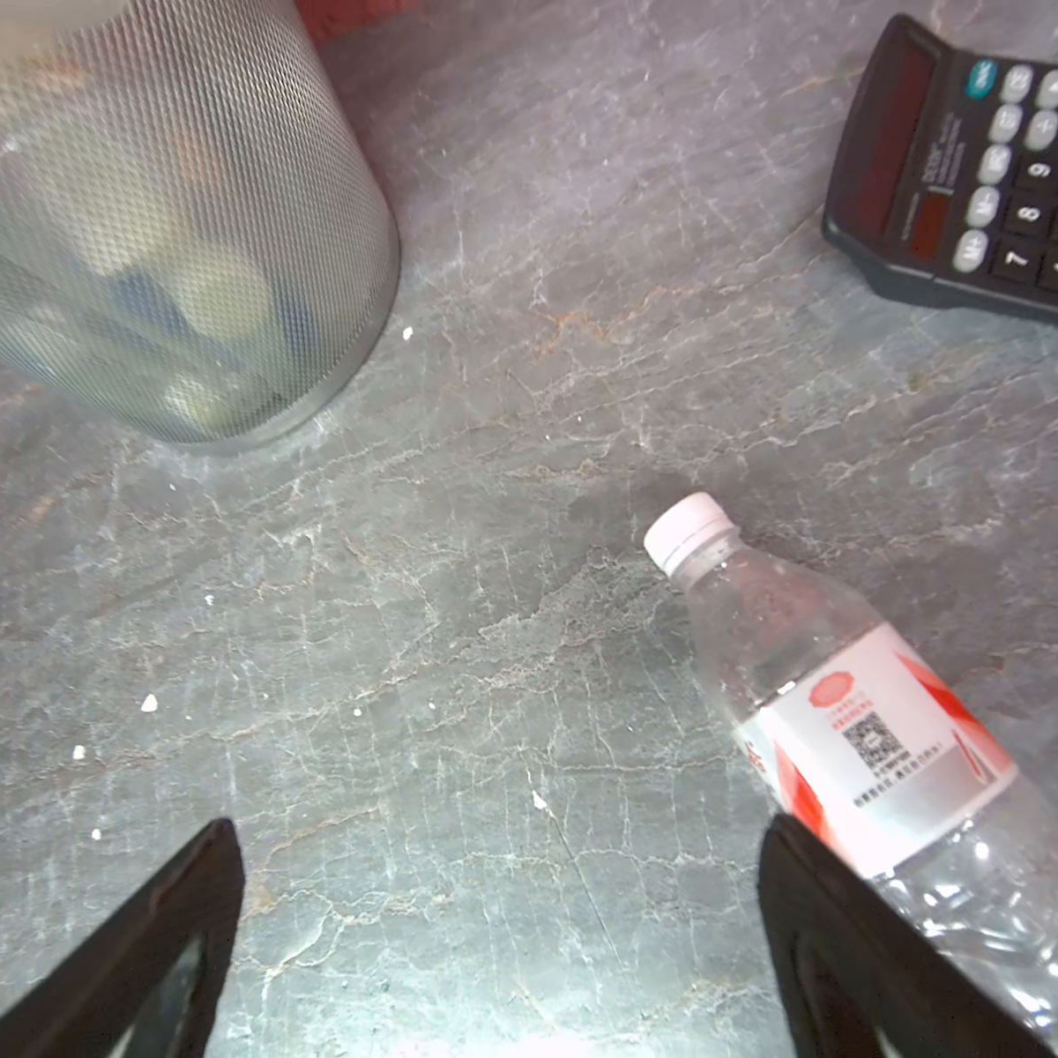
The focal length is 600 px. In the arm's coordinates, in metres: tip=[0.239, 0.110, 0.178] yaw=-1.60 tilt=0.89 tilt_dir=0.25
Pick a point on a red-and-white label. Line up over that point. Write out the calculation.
Red-and-white label: at (856, 724)
Spot straight below the gripper: (618, 797)
Gap right in the image ≈ 0.078 m
Gap up in the image ≈ 0.022 m
Image right, in the arm's axes = (cos(yaw), sin(yaw)) = (cos(-1.60), sin(-1.60)) = (-0.029, -1.000)
Image up, in the arm's axes = (-sin(yaw), cos(yaw)) = (1.000, -0.029)
Move = gap right · image right + gap up · image up = 0.078 · (-0.029, -1.000) + 0.022 · (1.000, -0.029) = (0.020, -0.079) m
New position = tip + move = (0.239, 0.110) + (0.020, -0.079) = (0.259, 0.031) m
Length of the move = √(0.020² + (-0.079)²) = 0.081 m
Already lined up (within 0.02 m)? 0.081 ≥ 0.02, so no
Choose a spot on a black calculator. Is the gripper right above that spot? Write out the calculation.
Black calculator: at (1030, 175)
Spot straight below the gripper: (618, 797)
Gap right in the image ≈ 0.194 m
Gap up in the image ≈ 0.228 m
Image right, in the arm's axes = (cos(yaw), sin(yaw)) = (cos(-1.60), sin(-1.60)) = (-0.029, -1.000)
Image up, in the arm's axes = (-sin(yaw), cos(yaw)) = (1.000, -0.029)
Move = gap right · image right + gap up · image up = 0.194 · (-0.029, -1.000) + 0.228 · (1.000, -0.029) = (0.222, -0.201) m
New position = tip + move = (0.239, 0.110) + (0.222, -0.201) = (0.461, -0.091) m
Length of the move = √(0.222² + (-0.201)²) = 0.299 m
Lined up (within 0.02 m)? 0.299 ≥ 0.02, so no
